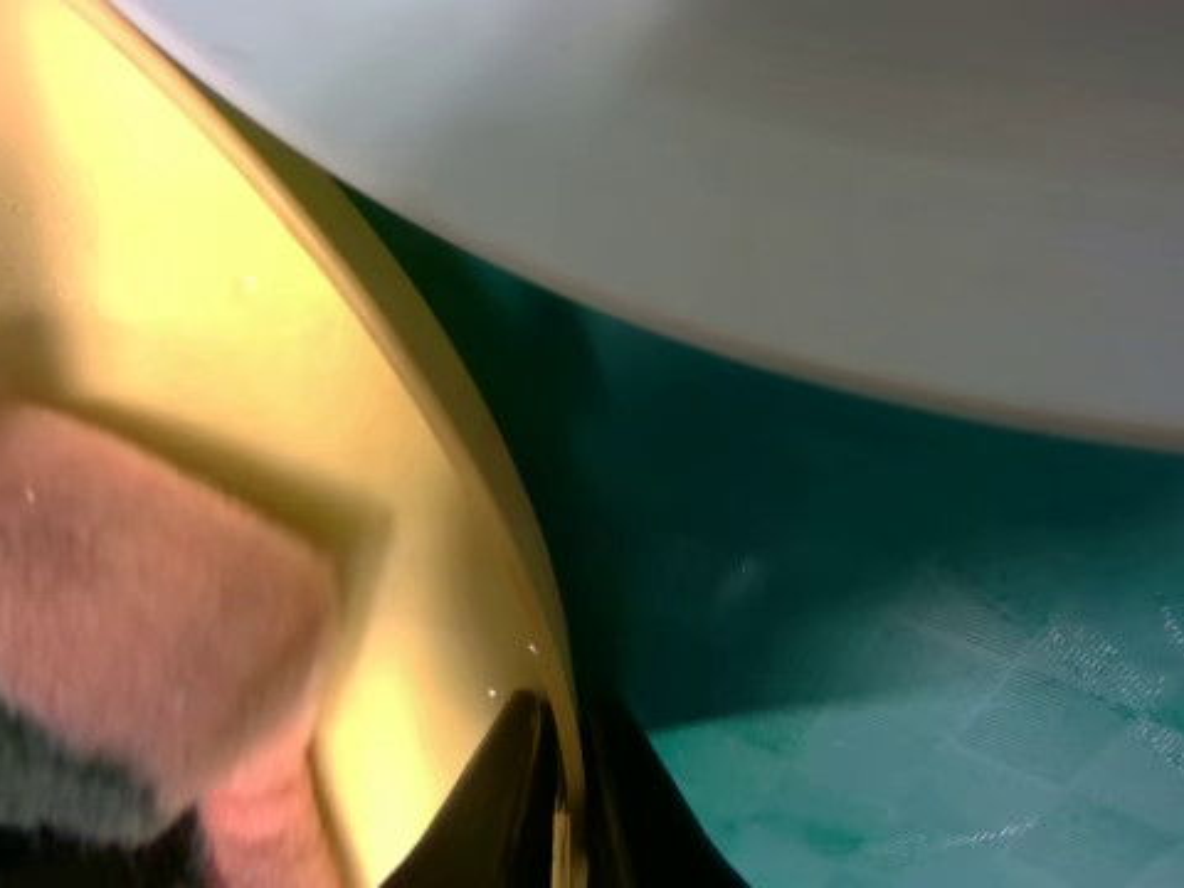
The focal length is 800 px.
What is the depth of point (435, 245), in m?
0.079
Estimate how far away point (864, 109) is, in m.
0.064
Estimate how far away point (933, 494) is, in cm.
7.5
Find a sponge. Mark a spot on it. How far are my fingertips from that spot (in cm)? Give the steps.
Where the fingertips would meet: pixel (563, 735), depth ≈ 9.5 cm
Sponge: pixel (75, 612), depth ≈ 9.6 cm
Forward = object depth - fingertip depth = 9.6 - 9.5 = 0.1 cm
Right of the fingertips ≈ -5.9 cm
Down from the fingertips ≈ -1.4 cm
Distance = √(forward² + right² + down²) = √(0.1² + (-5.9)² + (-1.4)²) = 6.1 cm
